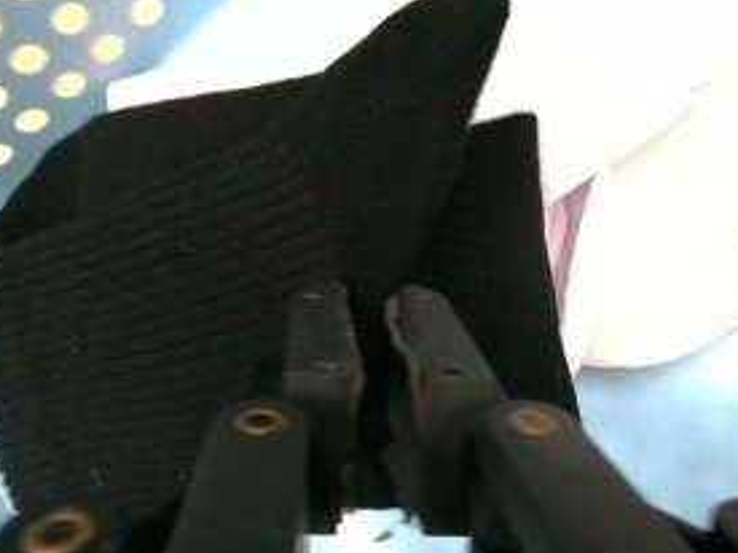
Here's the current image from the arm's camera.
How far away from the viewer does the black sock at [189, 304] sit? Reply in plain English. The black sock at [189, 304] sits about 125 millimeters away.
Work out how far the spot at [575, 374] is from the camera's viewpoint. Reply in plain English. Around 151 millimeters.
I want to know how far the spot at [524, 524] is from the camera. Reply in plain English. The camera is 59 millimeters from the spot at [524, 524].
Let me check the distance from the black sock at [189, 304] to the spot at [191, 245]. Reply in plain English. That's roughly 13 millimeters.
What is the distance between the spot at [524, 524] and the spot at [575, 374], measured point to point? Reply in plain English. It's about 99 millimeters.
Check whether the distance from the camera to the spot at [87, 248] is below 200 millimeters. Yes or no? yes
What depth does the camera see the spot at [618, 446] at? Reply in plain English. About 150 millimeters from the camera.
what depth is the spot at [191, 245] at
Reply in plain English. Roughly 124 millimeters.
